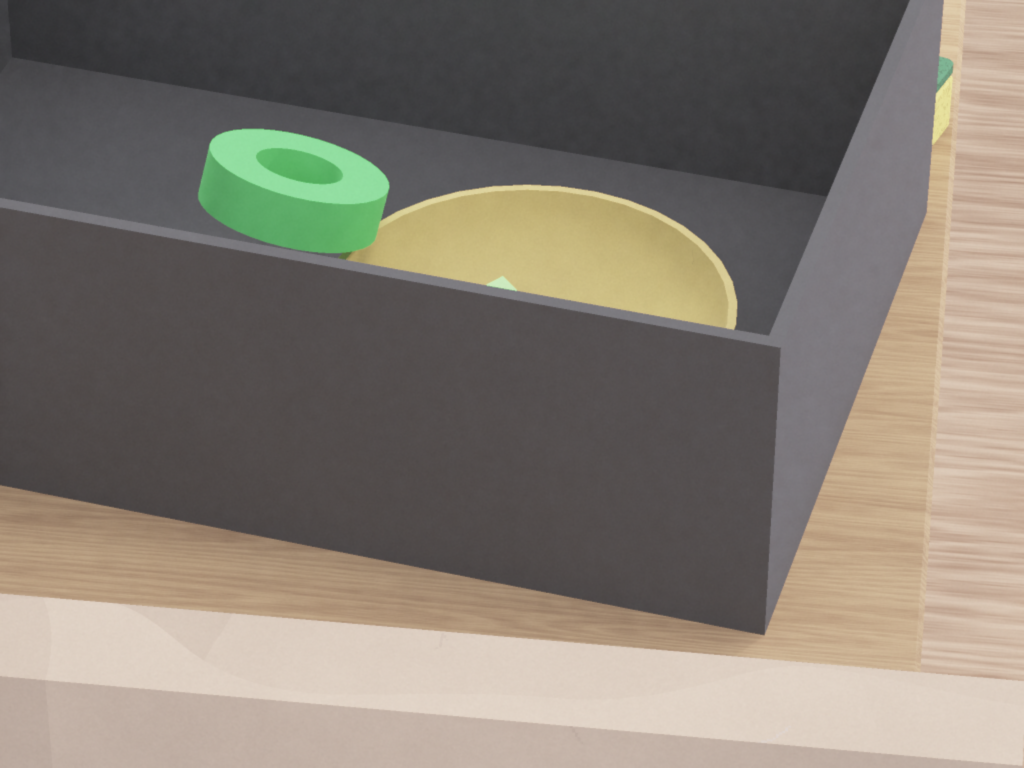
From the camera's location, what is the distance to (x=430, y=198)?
155.8 centimetres

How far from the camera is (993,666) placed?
2711mm

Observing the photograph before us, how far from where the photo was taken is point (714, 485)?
132.7 centimetres

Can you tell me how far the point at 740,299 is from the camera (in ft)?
4.942

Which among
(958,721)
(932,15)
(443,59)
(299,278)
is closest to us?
(958,721)

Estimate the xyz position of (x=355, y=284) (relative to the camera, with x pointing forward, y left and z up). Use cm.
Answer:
(132.1, 5.1, 3.2)

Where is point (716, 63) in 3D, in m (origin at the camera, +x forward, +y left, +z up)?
(1.539, -0.078, 0.122)

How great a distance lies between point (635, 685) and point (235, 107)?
0.983 m

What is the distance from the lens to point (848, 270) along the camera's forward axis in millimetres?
1393

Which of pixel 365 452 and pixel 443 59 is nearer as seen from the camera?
pixel 365 452

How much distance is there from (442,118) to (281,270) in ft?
0.910

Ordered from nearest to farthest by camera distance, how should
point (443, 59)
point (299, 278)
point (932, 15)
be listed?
point (299, 278), point (932, 15), point (443, 59)

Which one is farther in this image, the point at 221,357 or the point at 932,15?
the point at 932,15

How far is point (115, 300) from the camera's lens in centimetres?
135.5

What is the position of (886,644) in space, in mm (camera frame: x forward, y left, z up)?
(1355, -125, -87)

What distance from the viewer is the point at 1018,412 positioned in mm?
2933

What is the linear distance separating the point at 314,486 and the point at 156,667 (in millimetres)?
729

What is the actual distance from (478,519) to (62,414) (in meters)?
0.150

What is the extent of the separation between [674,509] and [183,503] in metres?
0.178

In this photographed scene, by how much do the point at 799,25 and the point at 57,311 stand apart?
0.321 meters

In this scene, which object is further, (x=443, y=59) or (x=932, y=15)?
(x=443, y=59)

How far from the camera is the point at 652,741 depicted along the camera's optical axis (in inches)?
25.13

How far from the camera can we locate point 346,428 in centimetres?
135.9
